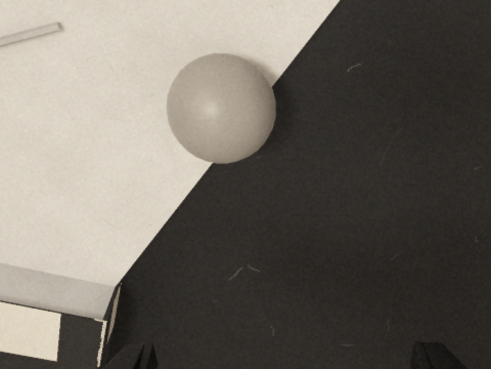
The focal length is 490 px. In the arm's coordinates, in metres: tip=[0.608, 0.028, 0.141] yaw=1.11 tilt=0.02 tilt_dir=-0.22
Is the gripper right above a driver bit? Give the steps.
Driver bit: pixel (11, 39)
Going straight down, the gripper lands at: (280, 121)
Gap right in the image ≈ -0.108 m
Gap up in the image ≈ 0.040 m
Image right, in the arm's axes = (cos(yaw), sin(yaw)) = (cos(1.11), sin(1.11)) = (0.445, 0.896)
Image up, in the arm's axes = (-sin(yaw), cos(yaw)) = (-0.896, 0.445)
Move = gap right × image right + gap up × image up = -0.108 × (0.445, 0.896) + 0.040 × (-0.896, 0.445) = (-0.084, -0.079) m
Goal = tip + move = (0.608, 0.028) + (-0.084, -0.079) = (0.524, -0.051) m
Length of the move = √((-0.084)² + (-0.079)²) = 0.115 m
Lined up (within 0.02 m)? 0.115 ≥ 0.02, so no
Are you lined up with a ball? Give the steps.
Ball: pixel (221, 108)
Going straight down, the gripper lands at: (280, 121)
Gap right in the image ≈ -0.021 m
Gap up in the image ≈ 0.026 m
Image right, in the arm's axes = (cos(yaw), sin(yaw)) = (cos(1.11), sin(1.11)) = (0.445, 0.896)
Image up, in the arm's axes = (-sin(yaw), cos(yaw)) = (-0.896, 0.445)
Move = gap right × image right + gap up × image up = -0.021 × (0.445, 0.896) + 0.026 × (-0.896, 0.445) = (-0.033, -0.007) m
Goal = tip + move = (0.608, 0.028) + (-0.033, -0.007) = (0.575, 0.021) m
Length of the move = √((-0.033)² + (-0.007)²) = 0.034 m
Lined up (within 0.02 m)? 0.034 ≥ 0.02, so no
